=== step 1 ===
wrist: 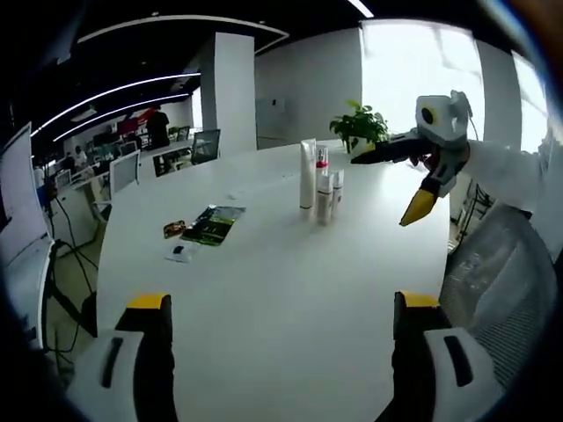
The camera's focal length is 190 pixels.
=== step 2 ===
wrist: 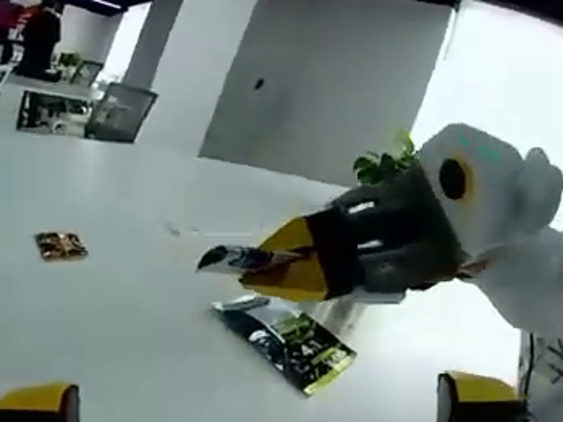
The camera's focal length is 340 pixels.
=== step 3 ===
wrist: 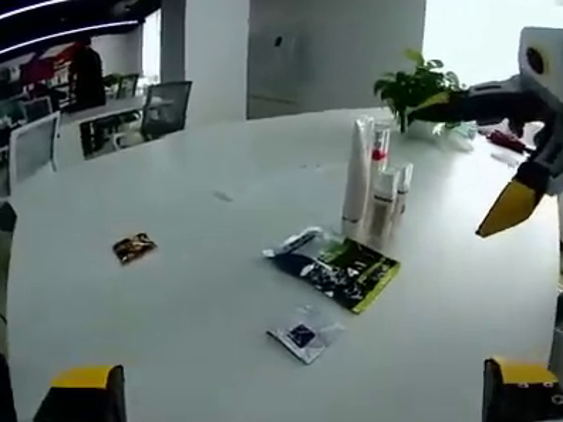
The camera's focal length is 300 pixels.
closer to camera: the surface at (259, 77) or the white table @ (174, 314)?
The white table @ (174, 314)
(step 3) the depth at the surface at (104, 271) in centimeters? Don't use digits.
Thirty-eight centimetres
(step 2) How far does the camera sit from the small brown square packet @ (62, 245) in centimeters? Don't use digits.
Thirty-seven centimetres
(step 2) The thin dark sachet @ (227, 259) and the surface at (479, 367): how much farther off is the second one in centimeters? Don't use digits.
Thirty centimetres
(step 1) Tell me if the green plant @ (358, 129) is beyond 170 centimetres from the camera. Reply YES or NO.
NO
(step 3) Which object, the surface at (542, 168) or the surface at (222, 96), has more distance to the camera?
The surface at (222, 96)
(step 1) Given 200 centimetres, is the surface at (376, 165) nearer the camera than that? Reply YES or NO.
YES
